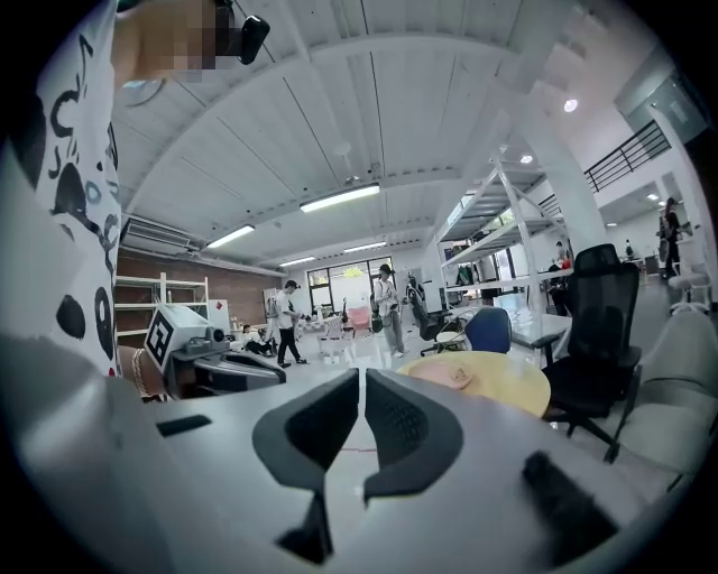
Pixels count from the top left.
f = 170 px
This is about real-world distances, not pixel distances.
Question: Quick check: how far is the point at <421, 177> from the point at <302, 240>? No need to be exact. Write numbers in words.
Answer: three hundred twenty-seven centimetres

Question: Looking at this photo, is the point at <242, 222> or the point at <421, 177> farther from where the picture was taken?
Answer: the point at <242, 222>

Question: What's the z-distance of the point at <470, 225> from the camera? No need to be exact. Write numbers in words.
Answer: two hundred eleven centimetres

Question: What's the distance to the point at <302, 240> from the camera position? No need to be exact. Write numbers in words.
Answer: four hundred thirty centimetres

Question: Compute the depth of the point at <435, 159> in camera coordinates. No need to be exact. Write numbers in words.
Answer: two hundred six centimetres

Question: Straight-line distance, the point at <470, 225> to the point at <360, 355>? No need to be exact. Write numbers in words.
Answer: two hundred ninety-seven centimetres

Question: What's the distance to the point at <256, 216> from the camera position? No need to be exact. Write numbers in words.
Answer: two hundred seventy-four centimetres

